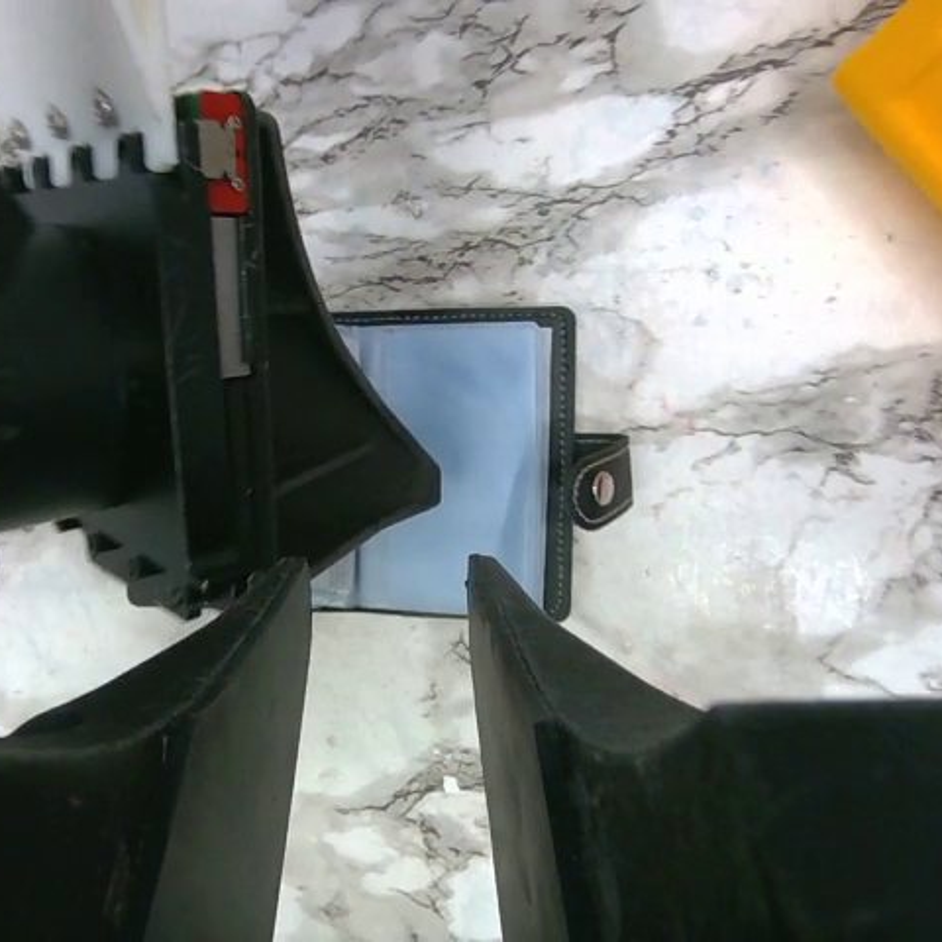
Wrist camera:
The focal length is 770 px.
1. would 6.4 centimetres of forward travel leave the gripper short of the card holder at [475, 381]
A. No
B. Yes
B
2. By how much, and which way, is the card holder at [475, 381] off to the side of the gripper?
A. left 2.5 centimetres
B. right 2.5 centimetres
B
